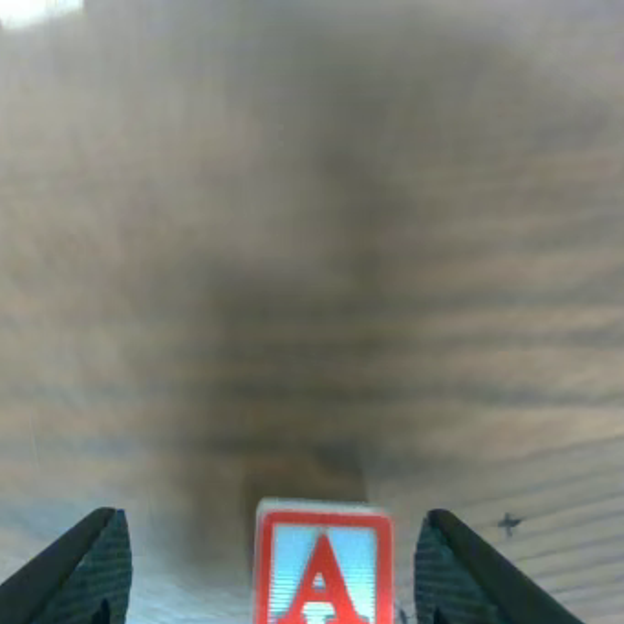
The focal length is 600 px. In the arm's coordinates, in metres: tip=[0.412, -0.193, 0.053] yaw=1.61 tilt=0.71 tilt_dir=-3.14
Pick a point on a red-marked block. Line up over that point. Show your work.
Red-marked block: pixel (322, 540)
Going straight down, the gripper lands at: (257, 524)
Error right in the image ≈ 0.015 m
Error up in the image ≈ -0.004 m
Image right, in the arm's axes = (cos(yaw), sin(yaw)) = (cos(1.61), sin(1.61)) = (-0.039, 0.999)
Image up, in the arm's axes = (-sin(yaw), cos(yaw)) = (-0.999, -0.039)
Move = error right · image right + error up · image up = 0.015 · (-0.039, 0.999) + (-0.004) · (-0.999, -0.039) = (0.003, 0.015) m
Target = tip + move = (0.412, -0.193) + (0.003, 0.015) = (0.415, -0.178) m
Length of the move = √(0.003² + 0.015²) = 0.015 m
Lined up already (within 0.02 m)? 0.015 < 0.02, so yes
